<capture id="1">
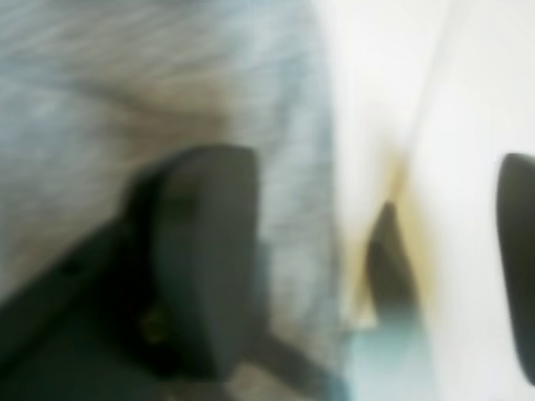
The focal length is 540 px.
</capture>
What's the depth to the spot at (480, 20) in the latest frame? roughly 190 mm
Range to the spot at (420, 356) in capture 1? roughly 194 mm
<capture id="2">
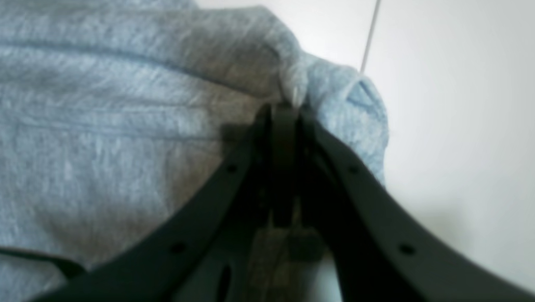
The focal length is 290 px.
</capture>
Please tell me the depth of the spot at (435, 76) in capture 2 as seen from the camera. roughly 118 mm
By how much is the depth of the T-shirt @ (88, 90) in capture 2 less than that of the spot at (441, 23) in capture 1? 68 mm
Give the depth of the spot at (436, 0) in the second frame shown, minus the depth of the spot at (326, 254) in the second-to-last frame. -80 mm
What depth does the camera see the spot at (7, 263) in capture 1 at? roughly 189 mm
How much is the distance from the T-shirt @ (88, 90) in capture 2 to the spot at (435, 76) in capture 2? roughly 147 mm
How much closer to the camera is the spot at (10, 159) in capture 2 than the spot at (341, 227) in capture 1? 62 mm
